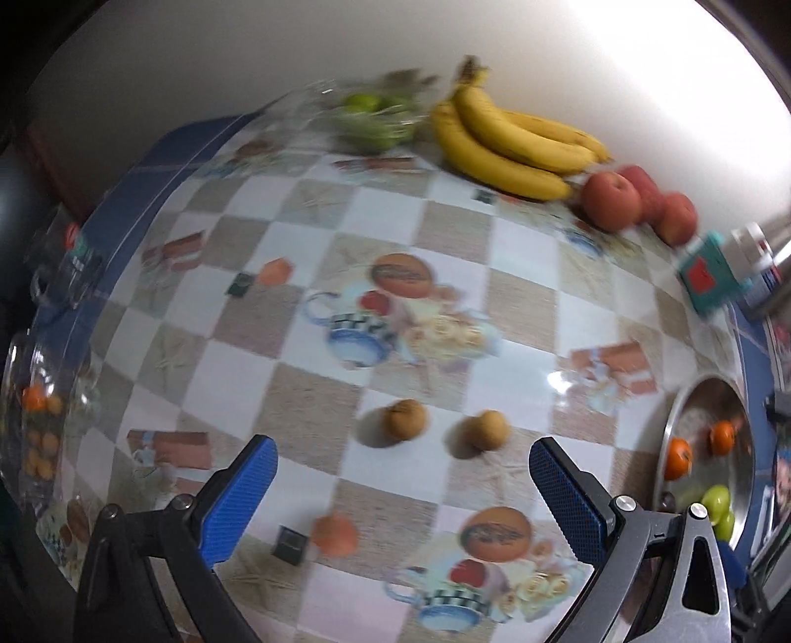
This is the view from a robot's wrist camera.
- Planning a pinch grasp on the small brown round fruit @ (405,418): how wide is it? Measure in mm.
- Probably around 25 millimetres.
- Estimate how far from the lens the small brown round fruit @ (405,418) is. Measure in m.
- The camera is 0.172 metres from the small brown round fruit @ (405,418).
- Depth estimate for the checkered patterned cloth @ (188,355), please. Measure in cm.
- Close to 20.2 centimetres.
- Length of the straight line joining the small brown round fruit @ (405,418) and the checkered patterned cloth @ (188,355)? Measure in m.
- Close to 0.180 metres.
